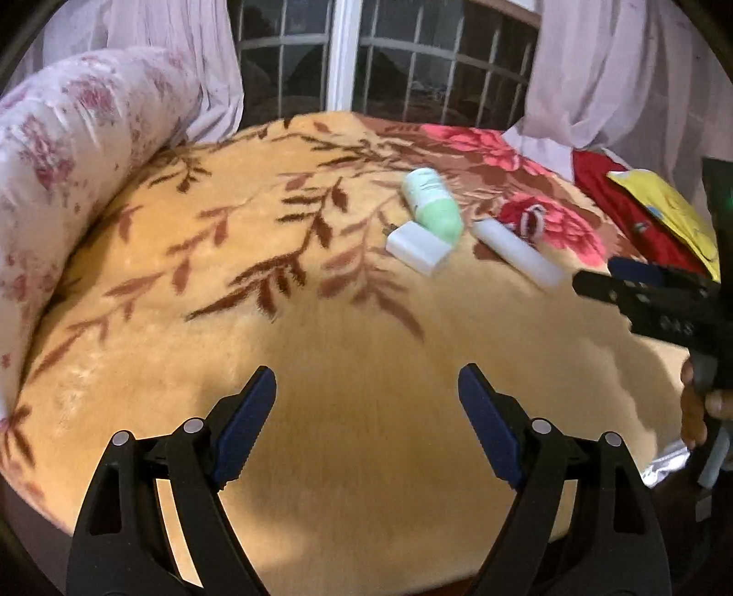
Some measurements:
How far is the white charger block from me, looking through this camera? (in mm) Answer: 246mm
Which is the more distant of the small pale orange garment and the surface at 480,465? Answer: I don't see any small pale orange garment in this image.
